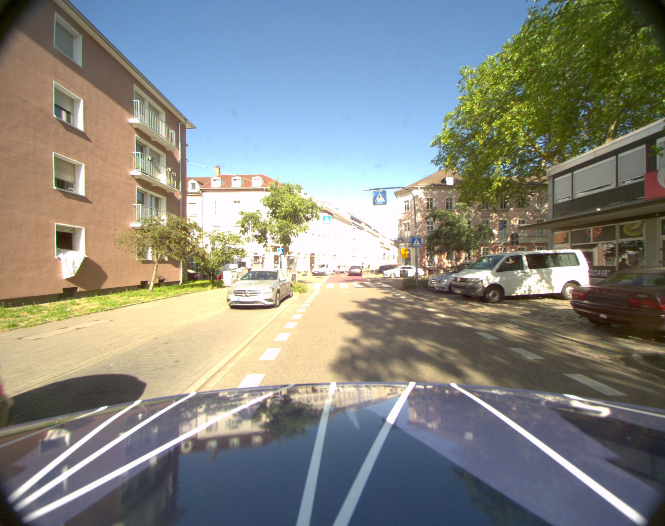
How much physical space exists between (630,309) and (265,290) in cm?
877

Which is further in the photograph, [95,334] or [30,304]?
[30,304]

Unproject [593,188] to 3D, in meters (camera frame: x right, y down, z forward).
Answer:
(13.79, -4.10, 12.39)

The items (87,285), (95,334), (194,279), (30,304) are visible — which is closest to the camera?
(95,334)

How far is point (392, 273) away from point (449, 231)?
13.1m

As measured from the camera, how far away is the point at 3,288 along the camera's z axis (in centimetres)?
773

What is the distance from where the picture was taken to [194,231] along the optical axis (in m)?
12.5

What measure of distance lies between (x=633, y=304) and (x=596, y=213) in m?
8.89

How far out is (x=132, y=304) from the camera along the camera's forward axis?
30.5 feet

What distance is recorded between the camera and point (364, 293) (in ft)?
40.7

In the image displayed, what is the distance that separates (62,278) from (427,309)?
46.9 feet

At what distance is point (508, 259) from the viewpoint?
32.1 ft

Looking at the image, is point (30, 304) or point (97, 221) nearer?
point (30, 304)

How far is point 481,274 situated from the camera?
8.94 meters

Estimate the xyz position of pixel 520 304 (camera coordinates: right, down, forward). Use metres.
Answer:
(6.87, 1.44, 8.62)

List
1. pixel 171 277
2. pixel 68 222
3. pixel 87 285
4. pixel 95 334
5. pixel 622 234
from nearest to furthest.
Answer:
1. pixel 95 334
2. pixel 68 222
3. pixel 87 285
4. pixel 622 234
5. pixel 171 277

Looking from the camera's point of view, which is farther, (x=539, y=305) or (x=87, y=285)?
(x=87, y=285)

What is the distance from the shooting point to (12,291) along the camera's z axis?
7.92m

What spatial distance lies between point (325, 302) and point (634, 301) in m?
8.43

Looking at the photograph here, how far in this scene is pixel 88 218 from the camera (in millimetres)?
10415

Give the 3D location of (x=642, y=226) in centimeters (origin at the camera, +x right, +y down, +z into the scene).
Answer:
(1373, -174, 1040)

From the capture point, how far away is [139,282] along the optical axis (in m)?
13.2

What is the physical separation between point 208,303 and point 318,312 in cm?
526
